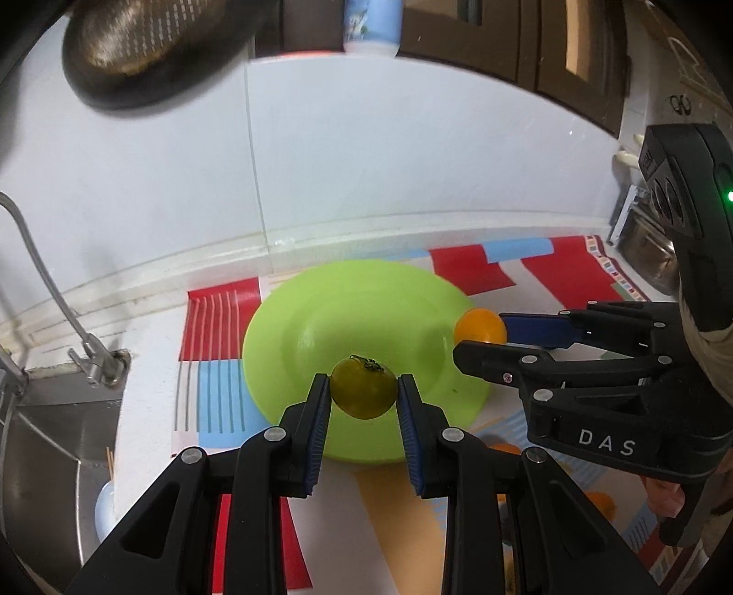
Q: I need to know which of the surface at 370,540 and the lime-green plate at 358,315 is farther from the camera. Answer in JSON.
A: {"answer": "lime-green plate at 358,315"}
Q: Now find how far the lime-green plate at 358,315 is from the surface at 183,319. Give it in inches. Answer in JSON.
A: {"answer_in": 7.9}
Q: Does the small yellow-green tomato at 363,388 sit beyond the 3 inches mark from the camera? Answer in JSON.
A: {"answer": true}
